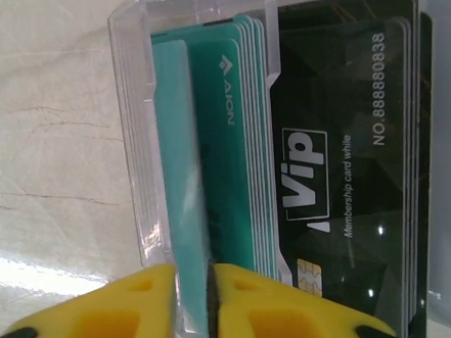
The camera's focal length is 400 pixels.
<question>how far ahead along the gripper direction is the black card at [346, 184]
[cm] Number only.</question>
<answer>1.9</answer>
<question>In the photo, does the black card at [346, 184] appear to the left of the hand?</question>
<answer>No</answer>
